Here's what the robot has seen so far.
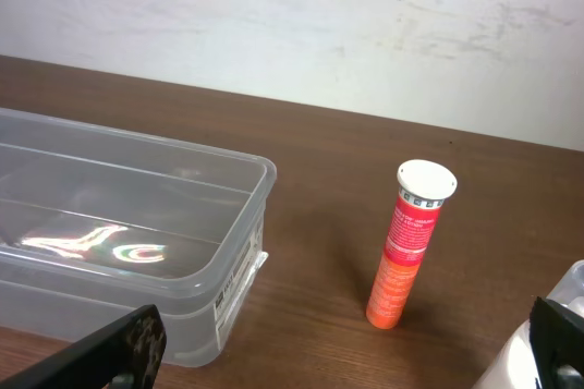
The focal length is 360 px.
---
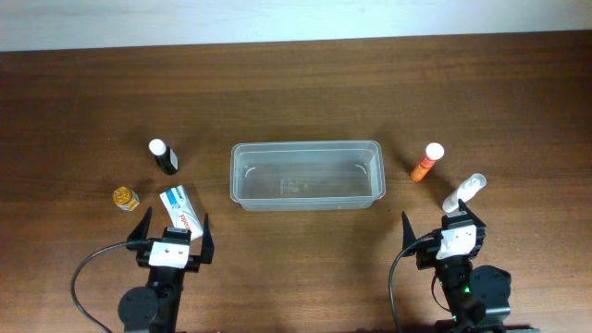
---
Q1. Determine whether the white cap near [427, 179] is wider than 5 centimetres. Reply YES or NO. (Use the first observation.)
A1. NO

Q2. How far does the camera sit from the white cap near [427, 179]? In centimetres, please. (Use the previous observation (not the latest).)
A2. 20.8

